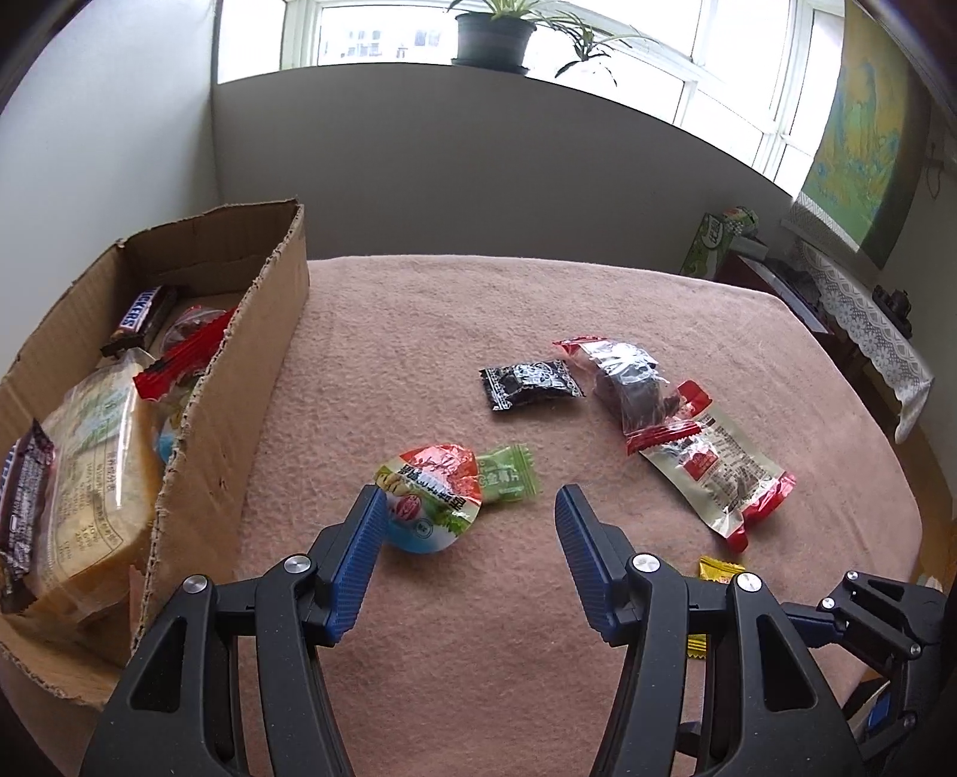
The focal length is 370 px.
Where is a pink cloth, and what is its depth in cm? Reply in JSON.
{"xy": [538, 310], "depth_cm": 24.3}
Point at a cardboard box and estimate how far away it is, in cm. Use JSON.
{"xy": [264, 357], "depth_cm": 13.9}
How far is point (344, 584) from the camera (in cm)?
7.3
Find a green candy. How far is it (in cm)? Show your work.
Position in the image: (507, 474)
Opposite edges: (501, 447), (511, 502)
Size in the image = √((511 − 501)² + (502 − 447)²) = 56 px
Actual size ≈ 2.4 cm
Depth = focal length × actual size ÷ size in the image = 370 × 2.4 ÷ 56 = 15.9 cm
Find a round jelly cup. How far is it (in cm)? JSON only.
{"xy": [429, 495], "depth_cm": 12.4}
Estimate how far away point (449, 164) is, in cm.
57.3
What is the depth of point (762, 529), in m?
0.143
